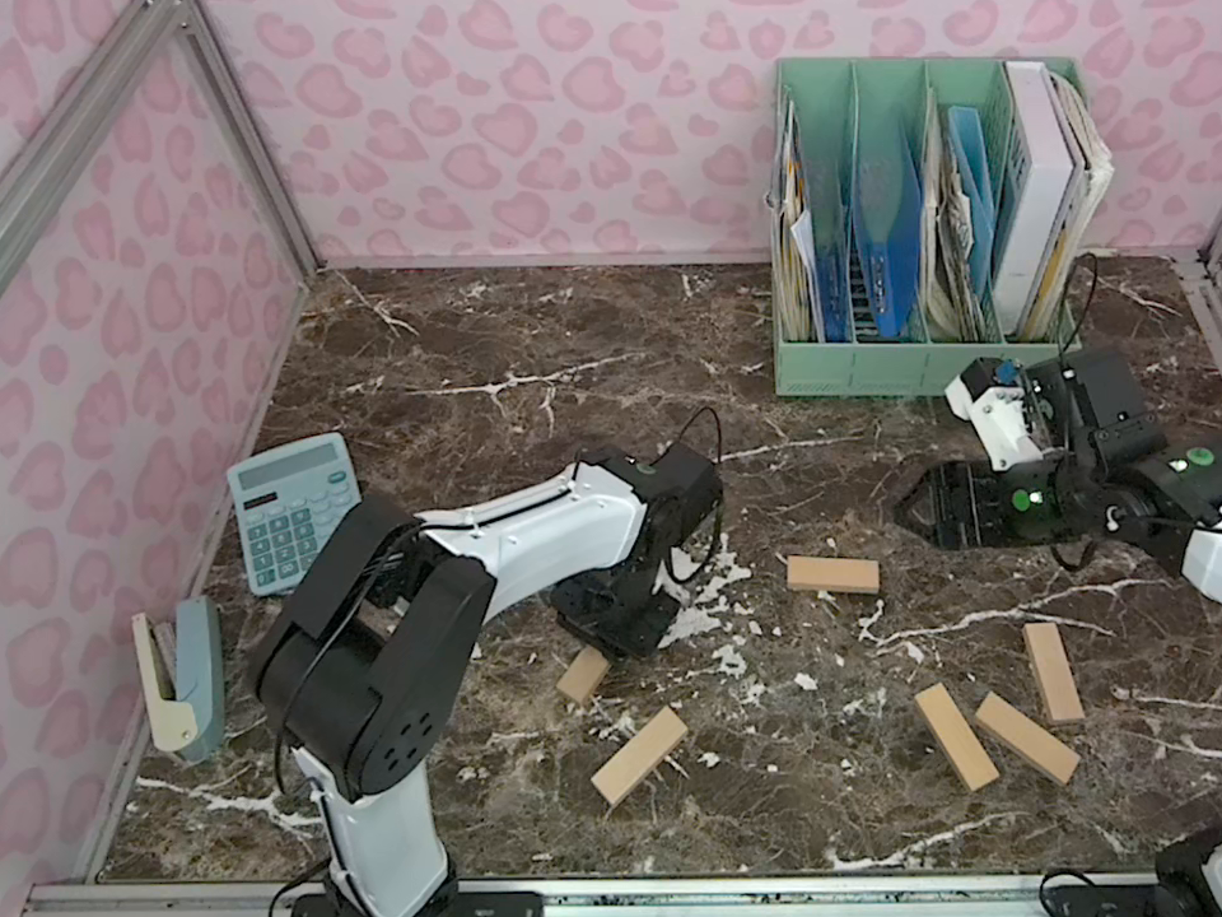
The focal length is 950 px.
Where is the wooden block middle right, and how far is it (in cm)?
(948, 721), 85.3 cm
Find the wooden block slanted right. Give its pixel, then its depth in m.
(1006, 721), 0.852 m
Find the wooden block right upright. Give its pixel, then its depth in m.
(1054, 673), 0.884 m
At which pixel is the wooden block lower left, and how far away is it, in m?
(658, 734), 0.851 m
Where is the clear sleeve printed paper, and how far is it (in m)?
(802, 92), 1.066 m
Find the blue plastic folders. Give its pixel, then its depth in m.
(876, 274), 1.185 m
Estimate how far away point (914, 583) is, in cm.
95.0
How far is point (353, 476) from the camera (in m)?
1.014
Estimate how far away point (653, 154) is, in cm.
115.3
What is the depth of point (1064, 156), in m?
0.959
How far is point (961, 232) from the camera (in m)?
0.974
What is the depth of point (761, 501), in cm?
101.2
